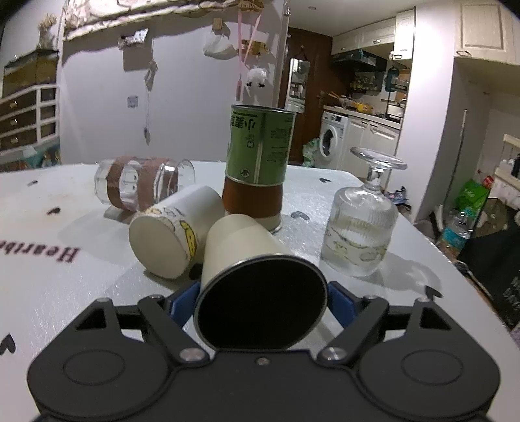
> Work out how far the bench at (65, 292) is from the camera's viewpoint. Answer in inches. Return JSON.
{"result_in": 6.4}
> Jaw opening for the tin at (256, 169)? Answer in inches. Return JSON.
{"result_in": 2.6}
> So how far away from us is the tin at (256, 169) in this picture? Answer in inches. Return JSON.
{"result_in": 9.8}
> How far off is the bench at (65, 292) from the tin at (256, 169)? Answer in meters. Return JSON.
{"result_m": 0.233}
